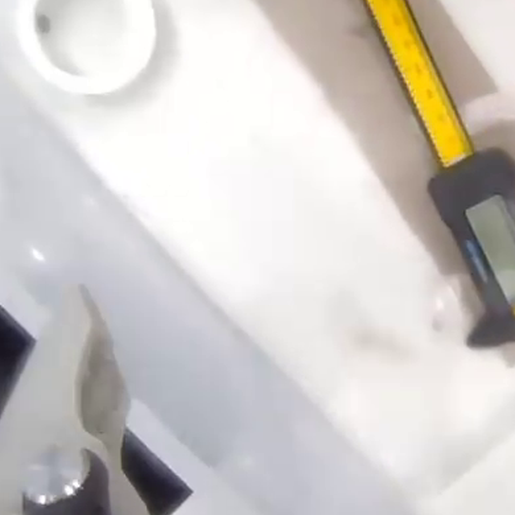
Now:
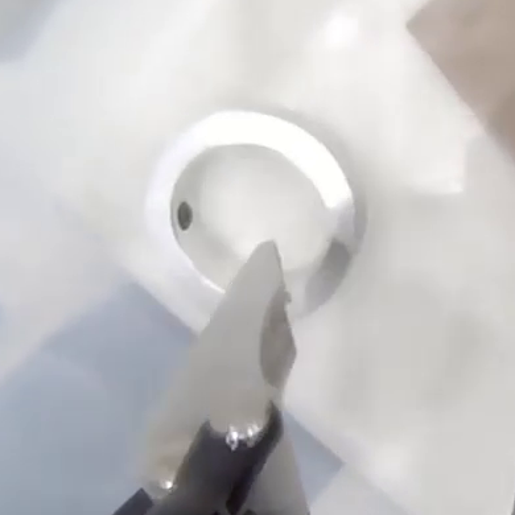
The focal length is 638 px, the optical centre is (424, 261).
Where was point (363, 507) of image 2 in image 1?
[156, 264]
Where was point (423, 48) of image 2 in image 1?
out of view
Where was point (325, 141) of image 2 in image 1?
out of view
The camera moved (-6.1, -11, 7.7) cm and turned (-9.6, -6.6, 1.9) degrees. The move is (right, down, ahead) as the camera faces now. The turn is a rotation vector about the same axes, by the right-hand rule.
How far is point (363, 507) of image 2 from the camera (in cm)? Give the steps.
Match in image 1: (156, 264)
Lens distortion: small
With the camera's turn undone = (156, 264) rotated by (9.6, 6.6, -1.9) degrees = (235, 166)
Disparity in y = 166 − 507 = -341 px
Pixels from centre = 166 − 261 = -95 px
Depth = (focal length × move down − pixels from centre × move ahead) ÷ disparity = (638 × (-11) − (-95) × 7.7) ÷ (-341) = (-7018 − (-731.5)) ÷ (-341) = -6286.5 ÷ (-341) = 18.4 cm
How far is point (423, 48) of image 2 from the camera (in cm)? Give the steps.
Match in image 1: out of view, so can't triangulate
Estimated depth ≈ 14.5 cm
